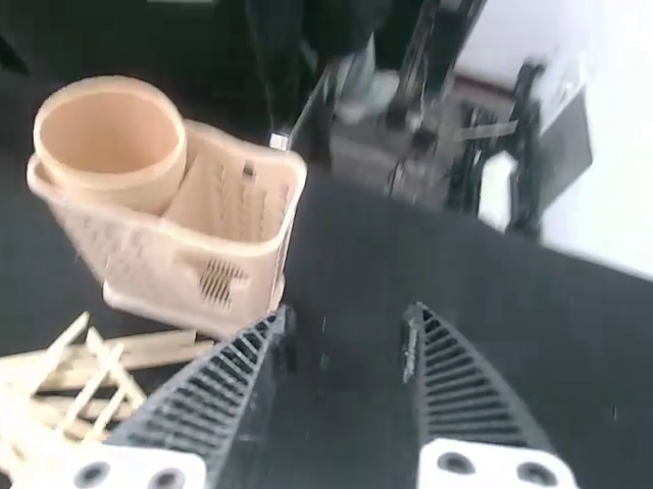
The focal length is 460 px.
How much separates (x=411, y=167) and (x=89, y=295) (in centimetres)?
100.8

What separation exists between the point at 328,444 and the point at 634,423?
273 mm

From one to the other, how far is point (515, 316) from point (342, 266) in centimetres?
16.9

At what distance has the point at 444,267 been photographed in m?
0.446

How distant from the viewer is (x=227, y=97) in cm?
53.8

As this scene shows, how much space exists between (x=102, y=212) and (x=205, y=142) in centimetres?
8.3

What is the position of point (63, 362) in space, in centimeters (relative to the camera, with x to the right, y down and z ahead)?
(-19.6, 9.4, 35.4)

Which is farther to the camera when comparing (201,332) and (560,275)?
(560,275)

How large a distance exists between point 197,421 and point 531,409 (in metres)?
0.385

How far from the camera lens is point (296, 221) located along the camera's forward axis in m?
0.443

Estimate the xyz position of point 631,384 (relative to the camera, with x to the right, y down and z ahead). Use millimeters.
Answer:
(281, 133, 419)

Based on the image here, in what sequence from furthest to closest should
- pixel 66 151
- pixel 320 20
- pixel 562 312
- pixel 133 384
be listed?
pixel 320 20
pixel 562 312
pixel 133 384
pixel 66 151

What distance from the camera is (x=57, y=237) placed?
40.1cm

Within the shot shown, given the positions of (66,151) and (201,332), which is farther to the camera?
(201,332)

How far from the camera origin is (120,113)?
0.985 feet

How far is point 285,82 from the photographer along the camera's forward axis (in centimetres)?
59.7

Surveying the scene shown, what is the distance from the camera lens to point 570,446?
0.385m

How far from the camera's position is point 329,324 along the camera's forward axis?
40.0cm

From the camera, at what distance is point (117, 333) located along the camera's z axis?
37.0 centimetres

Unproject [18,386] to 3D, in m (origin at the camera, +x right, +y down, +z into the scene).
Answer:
(-0.223, 0.110, 0.341)

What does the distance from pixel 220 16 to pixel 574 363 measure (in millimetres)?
458

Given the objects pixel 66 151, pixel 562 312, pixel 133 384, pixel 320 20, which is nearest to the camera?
pixel 66 151
